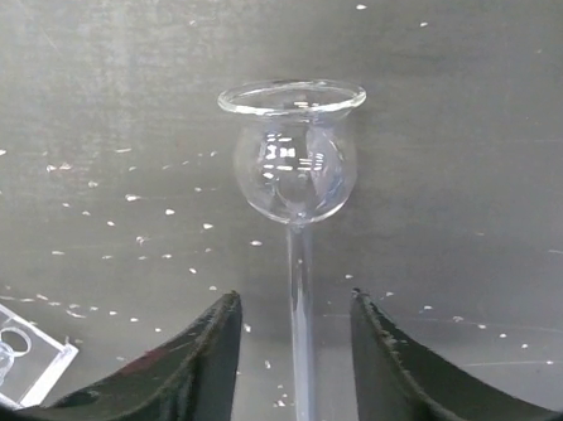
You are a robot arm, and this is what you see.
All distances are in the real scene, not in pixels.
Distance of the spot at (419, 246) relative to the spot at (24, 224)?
121 mm.
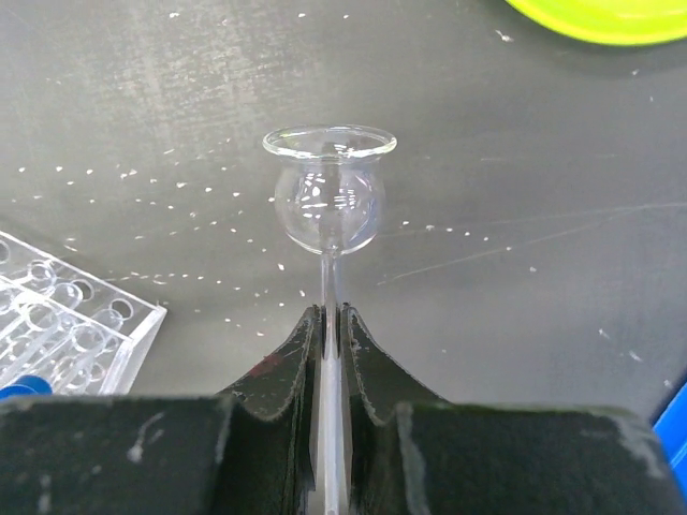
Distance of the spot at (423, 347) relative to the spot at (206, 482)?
185 mm.
